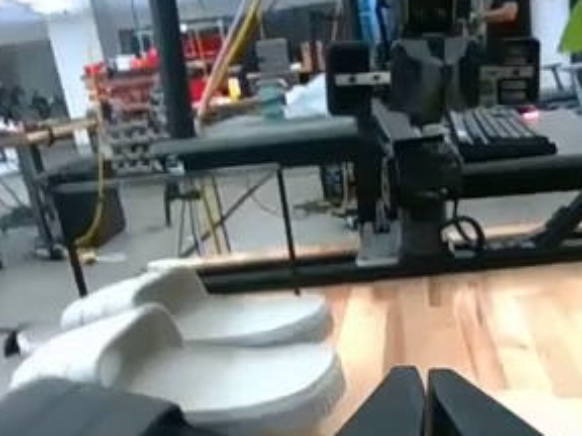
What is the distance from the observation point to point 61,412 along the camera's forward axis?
372 mm

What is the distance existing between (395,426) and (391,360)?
52.4 centimetres

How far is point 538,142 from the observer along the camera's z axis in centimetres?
110.7

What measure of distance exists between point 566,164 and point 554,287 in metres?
0.473

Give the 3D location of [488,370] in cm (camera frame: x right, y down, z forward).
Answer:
(16.7, 12.9, 53.2)

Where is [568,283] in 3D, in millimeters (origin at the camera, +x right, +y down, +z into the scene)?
(297, 69, 667)

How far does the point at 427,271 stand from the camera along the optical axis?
77.6cm

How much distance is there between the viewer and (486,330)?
598 millimetres

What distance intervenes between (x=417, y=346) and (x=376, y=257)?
213 mm

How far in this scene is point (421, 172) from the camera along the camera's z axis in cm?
71.7

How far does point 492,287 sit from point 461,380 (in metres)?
0.622

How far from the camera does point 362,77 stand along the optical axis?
22.49 inches

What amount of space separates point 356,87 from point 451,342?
24.5cm

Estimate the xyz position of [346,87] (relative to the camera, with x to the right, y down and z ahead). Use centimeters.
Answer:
(5.0, -11.2, 57.9)

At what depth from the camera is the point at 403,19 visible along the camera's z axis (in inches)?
20.72

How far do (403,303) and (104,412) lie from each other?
0.390 m

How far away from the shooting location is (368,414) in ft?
0.269

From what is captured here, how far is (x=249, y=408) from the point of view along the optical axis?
1.481 feet
